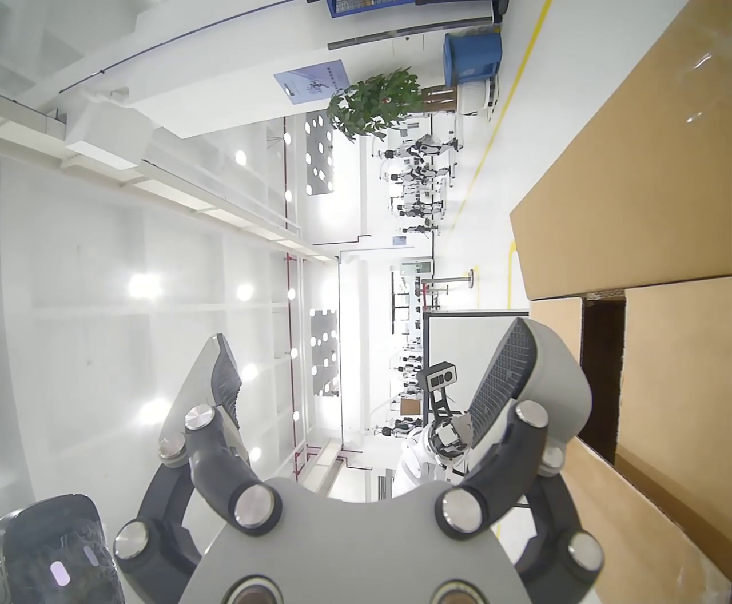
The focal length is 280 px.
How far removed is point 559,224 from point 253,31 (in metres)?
3.54

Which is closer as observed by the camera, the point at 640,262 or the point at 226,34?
the point at 640,262

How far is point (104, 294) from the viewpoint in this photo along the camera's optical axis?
3.61 meters

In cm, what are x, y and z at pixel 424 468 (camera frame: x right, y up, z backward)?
(12.3, -29.5, -51.7)

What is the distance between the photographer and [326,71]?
249.8 cm

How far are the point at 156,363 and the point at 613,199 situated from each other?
5.20 metres

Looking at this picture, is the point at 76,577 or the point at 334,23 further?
the point at 334,23

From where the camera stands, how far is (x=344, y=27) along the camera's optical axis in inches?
86.70

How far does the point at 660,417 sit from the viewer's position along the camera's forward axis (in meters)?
0.16

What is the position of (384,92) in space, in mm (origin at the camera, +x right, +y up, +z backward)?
(238, 1995, -2424)

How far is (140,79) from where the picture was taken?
9.170ft

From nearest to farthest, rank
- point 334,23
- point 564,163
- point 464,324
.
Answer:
point 564,163, point 464,324, point 334,23

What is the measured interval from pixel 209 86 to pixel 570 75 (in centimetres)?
317.2

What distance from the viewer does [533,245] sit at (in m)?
0.33

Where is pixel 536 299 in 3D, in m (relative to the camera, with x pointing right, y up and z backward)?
(0.234, 0.013, -0.358)

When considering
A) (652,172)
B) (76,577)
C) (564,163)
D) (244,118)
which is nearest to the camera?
(652,172)

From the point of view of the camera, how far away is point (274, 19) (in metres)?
2.32

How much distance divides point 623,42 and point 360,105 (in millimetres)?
2012

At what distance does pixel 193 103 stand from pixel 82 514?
389.6 cm

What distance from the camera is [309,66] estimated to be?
243.8 cm

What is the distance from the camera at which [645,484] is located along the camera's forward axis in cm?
16.1

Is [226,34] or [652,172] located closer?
[652,172]
